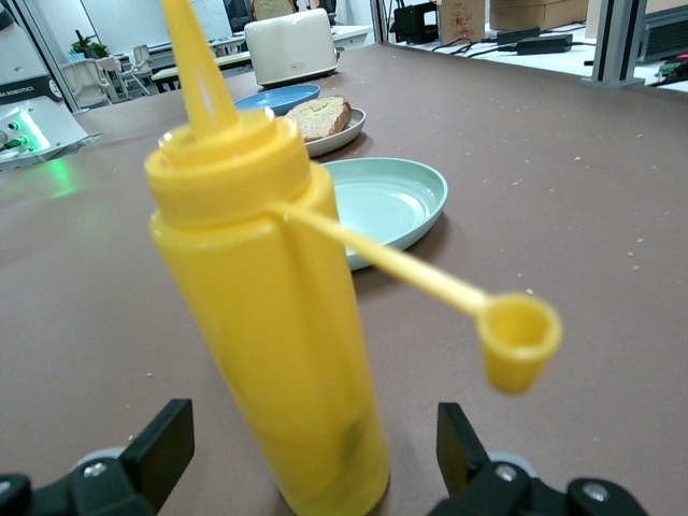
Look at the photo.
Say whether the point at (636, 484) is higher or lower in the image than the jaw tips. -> lower
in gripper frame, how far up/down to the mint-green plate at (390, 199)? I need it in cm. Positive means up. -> 8.9
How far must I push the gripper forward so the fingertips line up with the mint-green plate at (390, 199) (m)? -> 0.238
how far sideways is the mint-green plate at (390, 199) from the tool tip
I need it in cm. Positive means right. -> 5.4
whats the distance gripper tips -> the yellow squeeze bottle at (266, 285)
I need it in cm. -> 8.7
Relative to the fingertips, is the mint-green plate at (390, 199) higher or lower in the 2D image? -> higher
